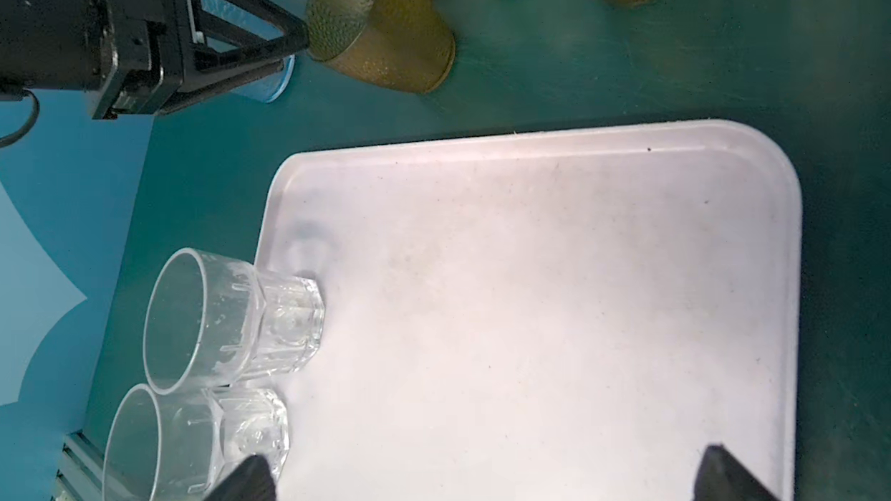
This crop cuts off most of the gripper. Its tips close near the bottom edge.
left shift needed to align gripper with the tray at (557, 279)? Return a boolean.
false
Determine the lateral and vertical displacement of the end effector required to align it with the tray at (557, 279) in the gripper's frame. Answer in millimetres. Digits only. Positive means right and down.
46, 56
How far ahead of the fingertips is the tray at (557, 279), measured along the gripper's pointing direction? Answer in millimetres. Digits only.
141
